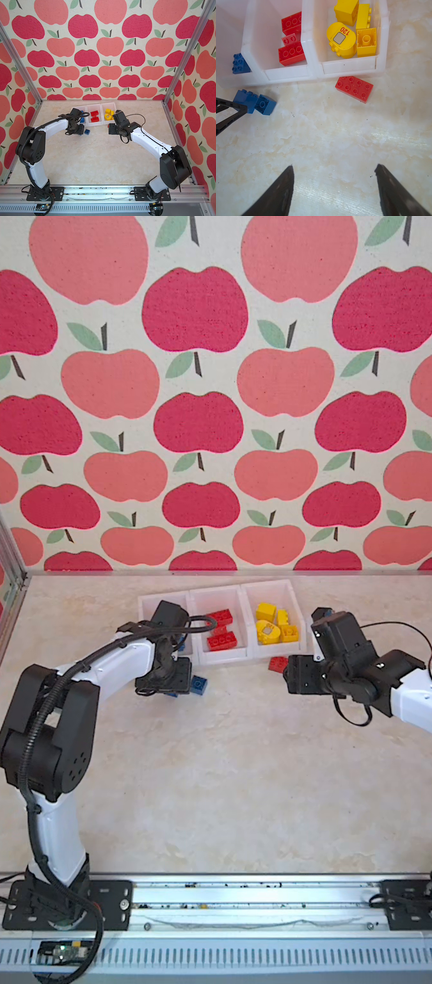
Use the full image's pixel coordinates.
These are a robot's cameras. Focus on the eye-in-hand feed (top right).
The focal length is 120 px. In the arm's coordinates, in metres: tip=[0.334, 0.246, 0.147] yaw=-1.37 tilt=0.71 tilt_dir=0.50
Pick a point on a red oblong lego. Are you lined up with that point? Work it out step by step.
Red oblong lego: pixel (354, 89)
Spot straight below the gripper: (352, 151)
Gap right in the image ≈ 0.008 m
Gap up in the image ≈ 0.101 m
Image right, in the arm's axes = (cos(yaw), sin(yaw)) = (cos(-1.37), sin(-1.37)) = (0.199, -0.980)
Image up, in the arm's axes = (-sin(yaw), cos(yaw)) = (0.980, 0.199)
Move = gap right × image right + gap up × image up = 0.008 × (0.199, -0.980) + 0.101 × (0.980, 0.199) = (0.101, 0.012) m
New position = tip + move = (0.334, 0.246) + (0.101, 0.012) = (0.435, 0.258) m
Length of the move = √(0.101² + 0.012²) = 0.102 m
Lined up (within 0.02 m)? 0.102 ≥ 0.02, so no
